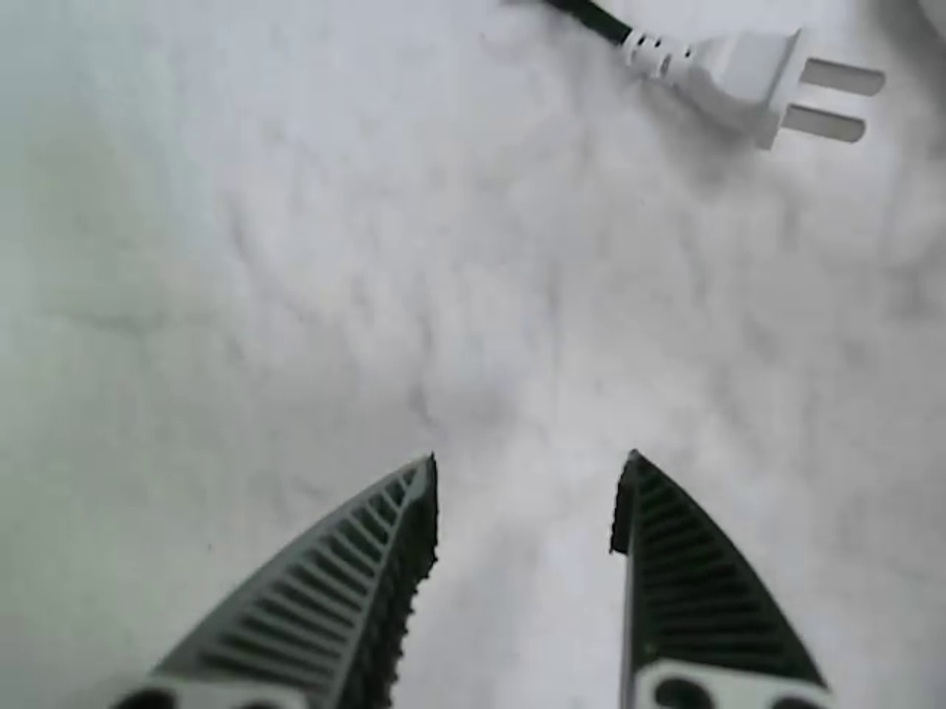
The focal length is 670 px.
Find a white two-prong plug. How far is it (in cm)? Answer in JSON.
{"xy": [741, 80], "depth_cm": 12.5}
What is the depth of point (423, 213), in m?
0.142
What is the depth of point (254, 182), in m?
0.146
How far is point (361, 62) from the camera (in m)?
0.141
